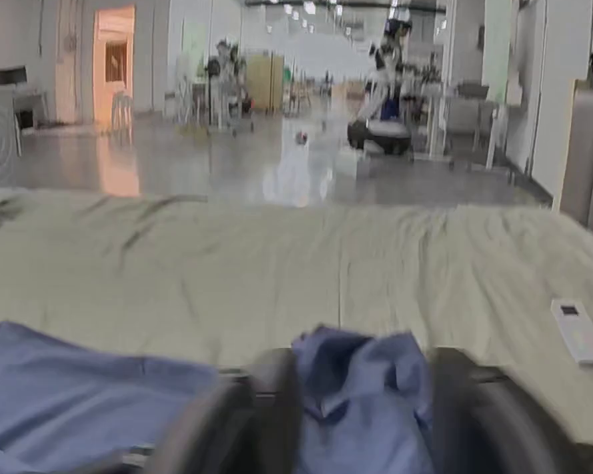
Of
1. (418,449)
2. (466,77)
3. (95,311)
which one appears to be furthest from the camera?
(466,77)

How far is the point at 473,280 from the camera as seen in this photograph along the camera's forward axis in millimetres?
596

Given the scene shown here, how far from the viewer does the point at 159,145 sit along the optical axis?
4.735m

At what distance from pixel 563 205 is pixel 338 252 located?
25.88 inches

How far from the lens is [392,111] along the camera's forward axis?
4119 millimetres

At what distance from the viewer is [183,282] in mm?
618

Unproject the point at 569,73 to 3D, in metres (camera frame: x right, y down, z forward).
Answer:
(1.924, -1.154, 2.027)

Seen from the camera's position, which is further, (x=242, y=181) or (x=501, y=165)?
(x=501, y=165)

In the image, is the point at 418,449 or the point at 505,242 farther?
the point at 505,242

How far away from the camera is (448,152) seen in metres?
4.221

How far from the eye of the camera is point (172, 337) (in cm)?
48.5

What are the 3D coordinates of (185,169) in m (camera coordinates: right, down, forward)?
(-1.103, -0.635, 3.619)

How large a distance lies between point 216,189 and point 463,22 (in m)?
4.464

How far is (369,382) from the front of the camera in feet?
1.188

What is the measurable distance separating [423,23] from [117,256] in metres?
7.263

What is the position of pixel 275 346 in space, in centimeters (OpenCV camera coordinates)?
(-2.9, 13.8, 47.2)

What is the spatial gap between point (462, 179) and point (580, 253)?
272.5 centimetres

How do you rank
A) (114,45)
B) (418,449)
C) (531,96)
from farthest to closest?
1. (114,45)
2. (531,96)
3. (418,449)

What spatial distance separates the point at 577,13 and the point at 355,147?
2.602 metres

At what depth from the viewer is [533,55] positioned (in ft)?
8.990

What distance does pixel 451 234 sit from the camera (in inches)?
30.80

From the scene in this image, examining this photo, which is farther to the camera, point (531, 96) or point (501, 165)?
point (501, 165)

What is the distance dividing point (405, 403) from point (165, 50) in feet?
23.879
